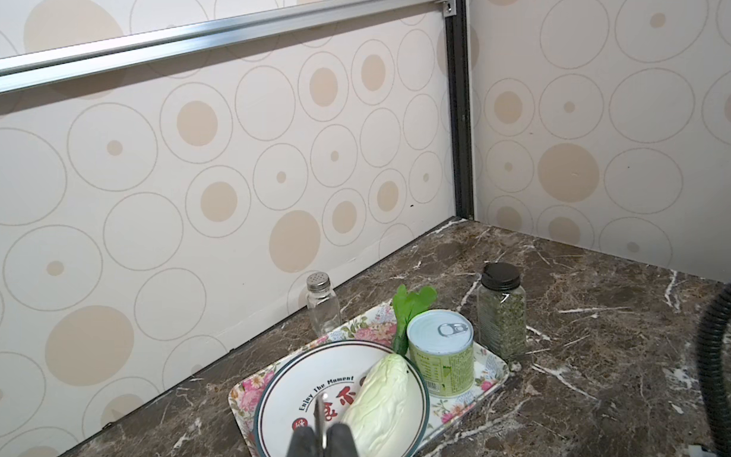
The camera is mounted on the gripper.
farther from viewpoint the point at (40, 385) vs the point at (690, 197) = point at (690, 197)
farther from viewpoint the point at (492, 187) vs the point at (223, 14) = point at (492, 187)
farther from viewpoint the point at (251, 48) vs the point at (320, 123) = point at (320, 123)
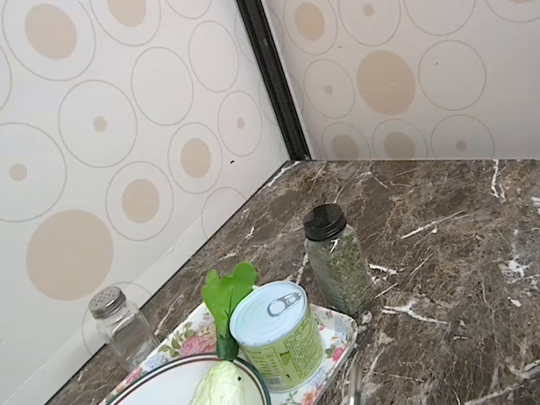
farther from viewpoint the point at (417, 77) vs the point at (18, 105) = point at (417, 77)
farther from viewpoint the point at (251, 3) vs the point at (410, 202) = point at (251, 3)
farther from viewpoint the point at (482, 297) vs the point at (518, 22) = point at (518, 22)
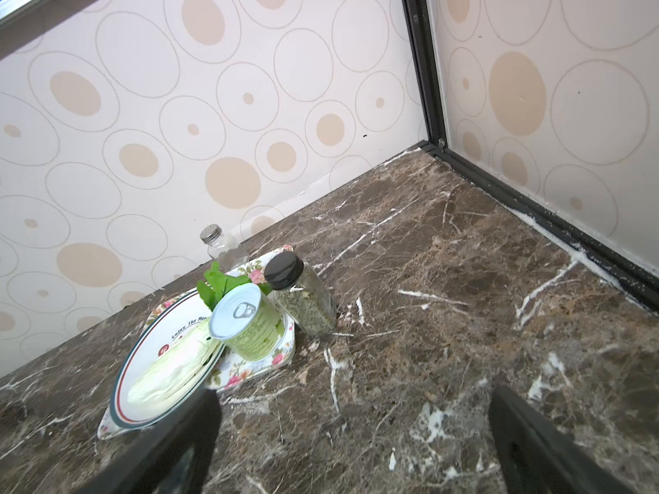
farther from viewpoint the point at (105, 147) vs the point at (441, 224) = point at (105, 147)
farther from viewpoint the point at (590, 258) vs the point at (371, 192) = point at (371, 192)
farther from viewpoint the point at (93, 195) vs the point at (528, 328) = point at (93, 195)
